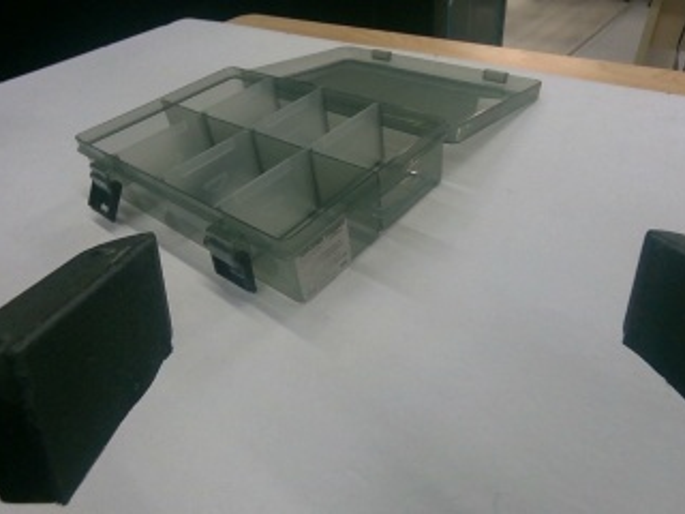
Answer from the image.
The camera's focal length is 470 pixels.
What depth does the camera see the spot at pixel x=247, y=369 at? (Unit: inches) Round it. I'd estimate 8 in.
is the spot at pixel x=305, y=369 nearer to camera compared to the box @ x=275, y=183 yes
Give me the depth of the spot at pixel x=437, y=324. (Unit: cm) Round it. Around 21 cm.
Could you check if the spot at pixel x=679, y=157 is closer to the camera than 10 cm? no
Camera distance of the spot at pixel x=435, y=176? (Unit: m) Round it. 0.28 m, roughly.
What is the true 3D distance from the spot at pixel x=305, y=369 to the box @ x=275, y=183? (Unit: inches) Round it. The distance is about 4 in.
